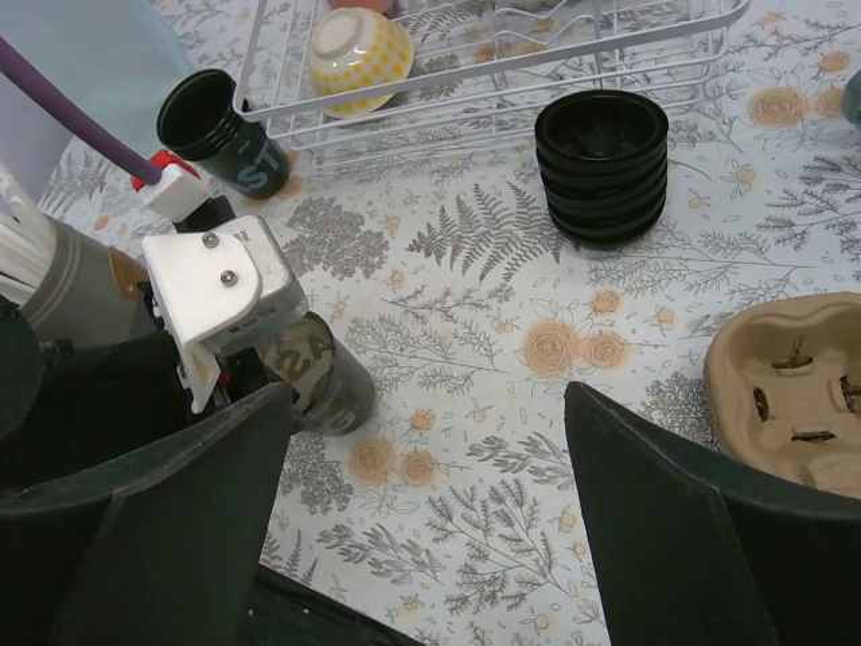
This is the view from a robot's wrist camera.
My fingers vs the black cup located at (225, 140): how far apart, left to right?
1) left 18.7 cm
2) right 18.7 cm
1

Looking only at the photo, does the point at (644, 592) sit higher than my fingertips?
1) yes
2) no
2

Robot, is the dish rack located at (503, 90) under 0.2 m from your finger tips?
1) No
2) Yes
1

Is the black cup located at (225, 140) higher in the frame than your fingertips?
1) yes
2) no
1

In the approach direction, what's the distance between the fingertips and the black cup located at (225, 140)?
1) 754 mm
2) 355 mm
2

